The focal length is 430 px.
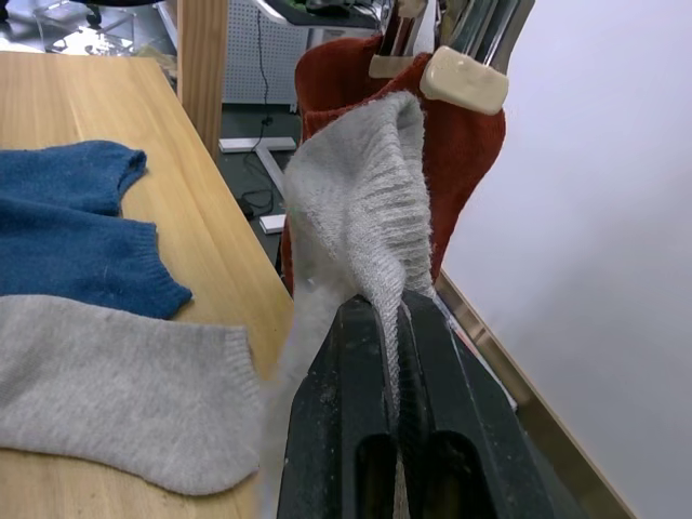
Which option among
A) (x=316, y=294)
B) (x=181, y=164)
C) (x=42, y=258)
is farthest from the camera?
(x=181, y=164)

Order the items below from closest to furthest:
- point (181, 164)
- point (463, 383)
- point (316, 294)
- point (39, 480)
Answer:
point (463, 383) → point (316, 294) → point (39, 480) → point (181, 164)

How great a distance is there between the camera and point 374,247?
96mm

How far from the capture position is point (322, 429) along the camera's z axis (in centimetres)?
6.2

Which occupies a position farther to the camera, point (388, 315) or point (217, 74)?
point (217, 74)

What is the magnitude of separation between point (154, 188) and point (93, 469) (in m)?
0.231

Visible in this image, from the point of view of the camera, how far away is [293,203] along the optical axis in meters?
0.113

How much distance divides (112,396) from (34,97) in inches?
14.52

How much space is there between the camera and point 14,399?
209mm

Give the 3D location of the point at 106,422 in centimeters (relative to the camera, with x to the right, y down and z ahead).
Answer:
(-12.6, 8.6, 21.7)

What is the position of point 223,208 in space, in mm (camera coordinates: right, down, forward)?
(-108, -42, 364)

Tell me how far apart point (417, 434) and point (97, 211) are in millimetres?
337

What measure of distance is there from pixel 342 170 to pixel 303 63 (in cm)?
13.0

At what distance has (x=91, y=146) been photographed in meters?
0.360

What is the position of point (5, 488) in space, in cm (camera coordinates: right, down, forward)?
(-15.6, 10.5, 19.0)

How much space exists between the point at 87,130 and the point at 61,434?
12.17 inches

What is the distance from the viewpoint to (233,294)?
0.299 m

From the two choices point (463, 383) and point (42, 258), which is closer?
point (463, 383)

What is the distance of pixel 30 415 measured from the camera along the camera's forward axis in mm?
208

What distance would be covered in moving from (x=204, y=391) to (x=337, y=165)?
184 mm

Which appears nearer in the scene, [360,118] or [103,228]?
[360,118]

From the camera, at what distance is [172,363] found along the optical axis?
9.74 inches

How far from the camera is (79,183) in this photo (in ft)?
1.089
